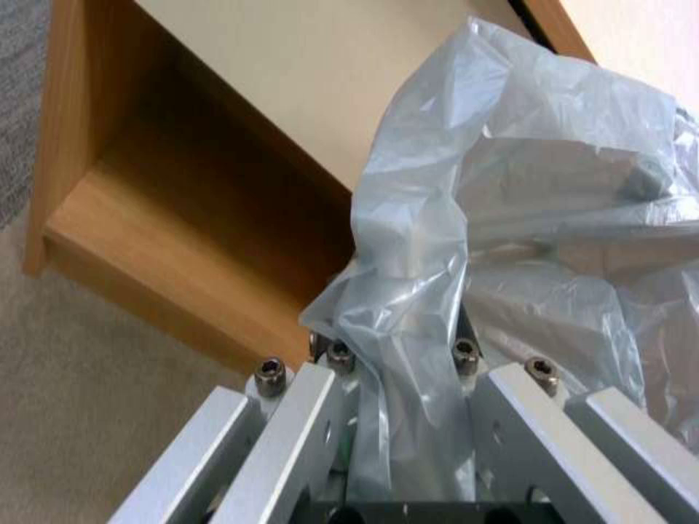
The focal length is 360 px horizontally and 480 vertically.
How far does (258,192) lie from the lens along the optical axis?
1.768 feet

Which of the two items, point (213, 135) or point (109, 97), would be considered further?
point (213, 135)

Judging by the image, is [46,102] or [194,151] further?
[194,151]

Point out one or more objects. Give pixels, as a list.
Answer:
- grey film (437, 292)

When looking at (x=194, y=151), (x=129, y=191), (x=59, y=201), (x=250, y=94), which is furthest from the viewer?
(x=194, y=151)

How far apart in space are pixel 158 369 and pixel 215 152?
0.242 meters

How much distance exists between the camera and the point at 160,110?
1.583 feet

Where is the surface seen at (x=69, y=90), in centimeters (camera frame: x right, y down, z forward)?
(-21.5, -9.8, 26.8)

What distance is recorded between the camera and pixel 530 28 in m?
0.216

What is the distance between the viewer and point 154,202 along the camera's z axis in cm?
41.5

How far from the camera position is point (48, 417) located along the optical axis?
0.324m

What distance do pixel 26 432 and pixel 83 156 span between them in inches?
7.76

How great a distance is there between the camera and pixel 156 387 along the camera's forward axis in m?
0.395

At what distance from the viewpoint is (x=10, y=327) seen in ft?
1.097

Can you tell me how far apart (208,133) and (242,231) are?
135 millimetres

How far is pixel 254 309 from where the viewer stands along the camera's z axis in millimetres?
442

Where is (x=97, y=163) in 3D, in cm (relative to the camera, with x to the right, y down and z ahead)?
(-28.0, -8.1, 38.9)

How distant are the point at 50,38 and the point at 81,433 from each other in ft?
0.858
